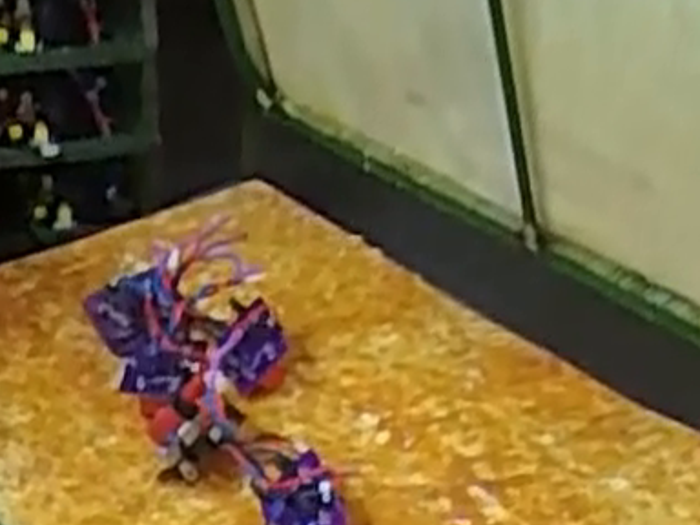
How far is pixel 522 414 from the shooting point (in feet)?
3.91

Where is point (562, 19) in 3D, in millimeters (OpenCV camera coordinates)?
(165, -189, 1082)

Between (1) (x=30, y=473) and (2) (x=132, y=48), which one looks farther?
(2) (x=132, y=48)

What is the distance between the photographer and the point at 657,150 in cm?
107.2

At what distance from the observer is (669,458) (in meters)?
1.12

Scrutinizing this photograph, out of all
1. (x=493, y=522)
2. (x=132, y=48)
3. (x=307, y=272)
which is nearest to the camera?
(x=493, y=522)

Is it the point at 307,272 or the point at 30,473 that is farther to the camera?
the point at 307,272

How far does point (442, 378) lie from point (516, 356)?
0.250 ft

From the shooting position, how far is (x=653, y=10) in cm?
101.2

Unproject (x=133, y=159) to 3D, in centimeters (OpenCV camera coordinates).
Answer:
(-27.6, -13.2, 171.8)

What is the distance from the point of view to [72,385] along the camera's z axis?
47.80 inches

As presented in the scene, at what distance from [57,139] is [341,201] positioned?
0.46 meters

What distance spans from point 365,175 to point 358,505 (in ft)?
1.48

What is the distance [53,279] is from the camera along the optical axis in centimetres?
134.1

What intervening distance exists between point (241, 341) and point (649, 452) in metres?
0.37

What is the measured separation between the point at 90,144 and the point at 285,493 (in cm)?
81.7

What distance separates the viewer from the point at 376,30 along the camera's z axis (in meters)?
1.26

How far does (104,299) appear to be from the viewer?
1.27 m

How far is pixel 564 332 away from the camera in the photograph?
4.194 ft

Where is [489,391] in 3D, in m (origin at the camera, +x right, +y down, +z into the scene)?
(0.124, 0.115, 1.214)

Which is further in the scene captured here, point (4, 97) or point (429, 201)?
point (4, 97)

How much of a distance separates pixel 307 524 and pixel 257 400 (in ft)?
0.66

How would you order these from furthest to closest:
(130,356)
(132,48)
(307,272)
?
(132,48) > (307,272) > (130,356)
